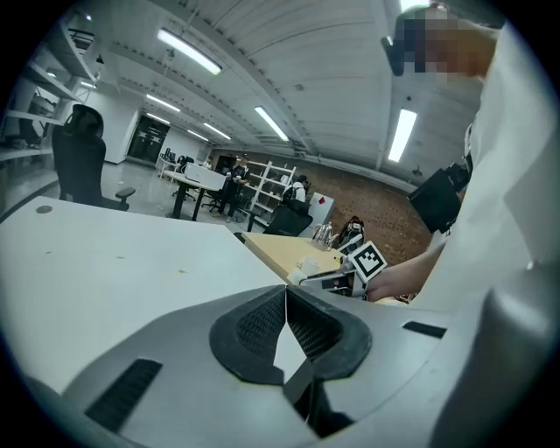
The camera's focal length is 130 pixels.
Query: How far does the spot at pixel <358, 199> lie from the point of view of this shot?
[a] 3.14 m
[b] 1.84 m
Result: a
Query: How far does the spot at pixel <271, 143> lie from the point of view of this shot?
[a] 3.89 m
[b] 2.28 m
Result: a
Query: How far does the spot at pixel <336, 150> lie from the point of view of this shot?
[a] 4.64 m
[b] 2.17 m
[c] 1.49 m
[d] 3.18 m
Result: d
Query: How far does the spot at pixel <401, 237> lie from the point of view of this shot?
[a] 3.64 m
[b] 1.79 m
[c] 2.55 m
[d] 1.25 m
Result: c
